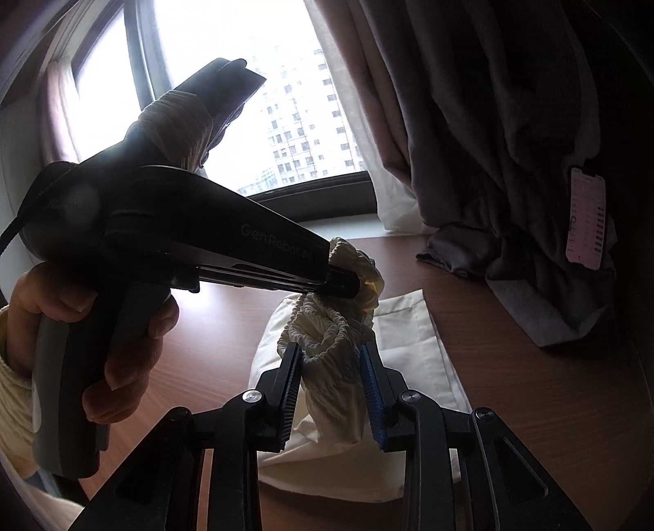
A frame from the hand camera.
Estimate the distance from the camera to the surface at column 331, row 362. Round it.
4 in.
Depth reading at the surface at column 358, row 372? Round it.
4 in.
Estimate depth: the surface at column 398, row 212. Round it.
19 in.
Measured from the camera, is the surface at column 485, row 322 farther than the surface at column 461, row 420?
Yes.
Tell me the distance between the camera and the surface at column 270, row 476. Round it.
7 in.
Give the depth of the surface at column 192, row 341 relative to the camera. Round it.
15 in.
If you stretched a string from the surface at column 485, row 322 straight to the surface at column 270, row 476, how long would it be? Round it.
12 in.
